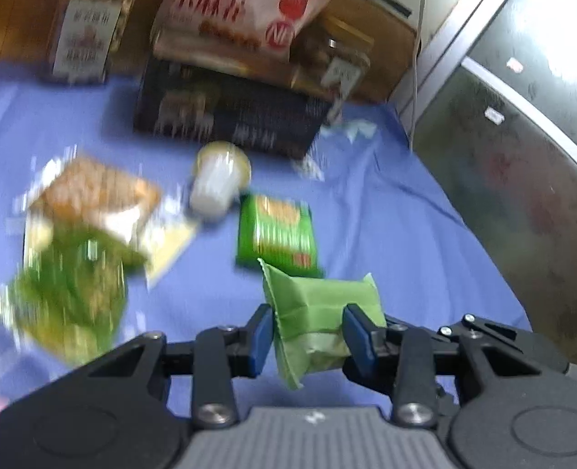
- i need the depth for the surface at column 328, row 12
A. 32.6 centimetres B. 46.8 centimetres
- B
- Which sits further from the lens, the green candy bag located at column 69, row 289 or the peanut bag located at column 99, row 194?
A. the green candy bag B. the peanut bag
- B
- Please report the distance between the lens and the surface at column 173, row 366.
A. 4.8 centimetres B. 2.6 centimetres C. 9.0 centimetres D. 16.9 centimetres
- C
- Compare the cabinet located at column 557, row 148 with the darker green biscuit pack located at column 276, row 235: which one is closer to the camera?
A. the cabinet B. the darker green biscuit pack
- B
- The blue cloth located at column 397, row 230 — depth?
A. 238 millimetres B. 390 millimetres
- B
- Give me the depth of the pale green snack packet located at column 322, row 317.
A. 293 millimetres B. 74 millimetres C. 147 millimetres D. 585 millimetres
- C
